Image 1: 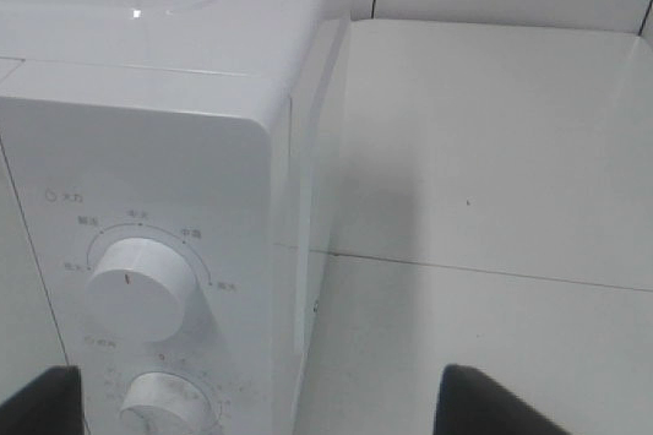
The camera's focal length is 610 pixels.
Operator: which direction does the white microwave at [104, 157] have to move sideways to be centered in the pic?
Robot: right
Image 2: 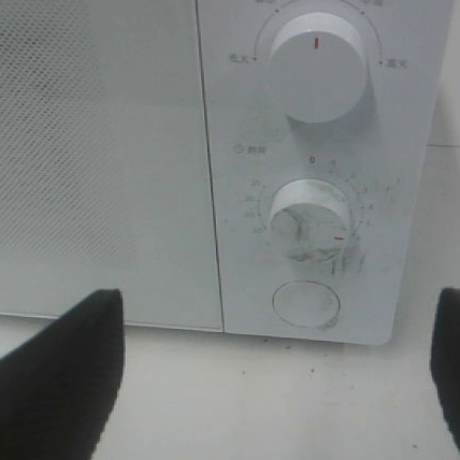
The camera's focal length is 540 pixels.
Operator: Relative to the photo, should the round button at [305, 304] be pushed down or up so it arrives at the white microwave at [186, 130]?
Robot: up
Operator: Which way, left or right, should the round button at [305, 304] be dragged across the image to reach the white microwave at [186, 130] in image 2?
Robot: left
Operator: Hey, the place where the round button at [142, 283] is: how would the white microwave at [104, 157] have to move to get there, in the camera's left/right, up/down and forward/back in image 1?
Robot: right 1.1 cm / down 4.2 cm / forward 0.9 cm
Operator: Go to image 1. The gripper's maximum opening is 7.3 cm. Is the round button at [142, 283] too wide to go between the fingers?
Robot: no
